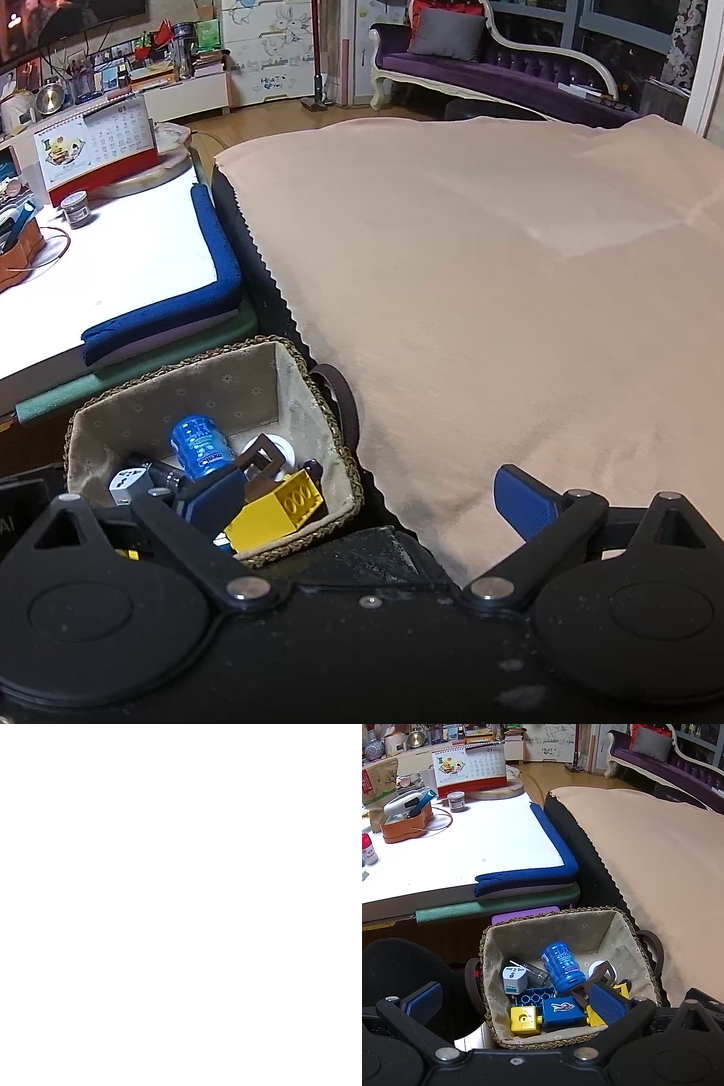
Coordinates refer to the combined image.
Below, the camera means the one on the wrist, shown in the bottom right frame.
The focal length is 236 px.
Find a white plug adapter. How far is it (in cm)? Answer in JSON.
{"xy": [514, 978], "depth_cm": 32.9}
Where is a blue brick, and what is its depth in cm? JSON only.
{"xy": [562, 1010], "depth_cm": 28.9}
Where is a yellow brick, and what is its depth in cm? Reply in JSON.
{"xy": [524, 1019], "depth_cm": 30.9}
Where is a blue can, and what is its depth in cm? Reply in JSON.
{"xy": [562, 966], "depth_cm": 34.0}
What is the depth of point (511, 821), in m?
0.602
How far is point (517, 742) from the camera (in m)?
1.888
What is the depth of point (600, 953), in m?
0.394
